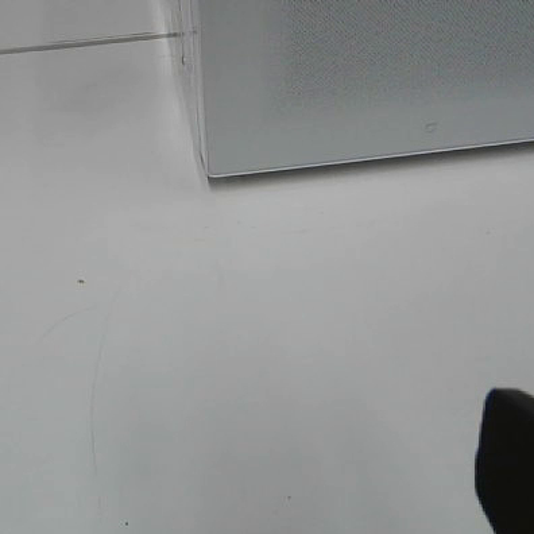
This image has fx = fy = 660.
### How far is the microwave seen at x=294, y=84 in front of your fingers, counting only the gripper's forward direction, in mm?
369

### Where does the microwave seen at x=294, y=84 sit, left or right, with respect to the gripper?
right

